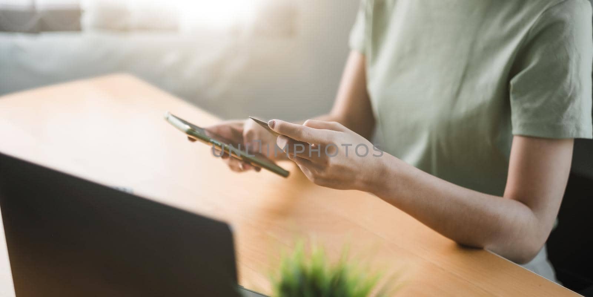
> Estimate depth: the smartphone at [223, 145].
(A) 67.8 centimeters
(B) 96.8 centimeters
A
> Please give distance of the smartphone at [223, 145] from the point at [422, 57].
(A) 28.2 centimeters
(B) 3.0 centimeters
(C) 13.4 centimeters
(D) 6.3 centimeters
A
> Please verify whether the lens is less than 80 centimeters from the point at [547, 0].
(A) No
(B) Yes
B
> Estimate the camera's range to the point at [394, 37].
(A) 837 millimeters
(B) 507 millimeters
A
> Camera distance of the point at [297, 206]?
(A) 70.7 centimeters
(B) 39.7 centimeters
A
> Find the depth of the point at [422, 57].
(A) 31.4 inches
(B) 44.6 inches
A
